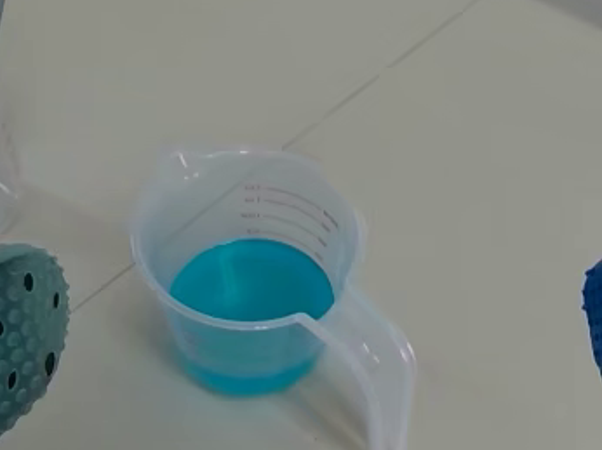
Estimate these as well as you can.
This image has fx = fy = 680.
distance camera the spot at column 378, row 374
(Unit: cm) Maybe 26.1 cm.
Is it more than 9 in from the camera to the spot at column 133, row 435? Yes.
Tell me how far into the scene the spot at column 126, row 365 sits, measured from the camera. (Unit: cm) Roughly 33.4 cm.
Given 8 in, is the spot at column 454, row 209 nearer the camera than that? No.
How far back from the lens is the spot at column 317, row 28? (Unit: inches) 20.1 in, roughly.
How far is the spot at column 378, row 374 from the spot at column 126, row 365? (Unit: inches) Close to 5.3 in.
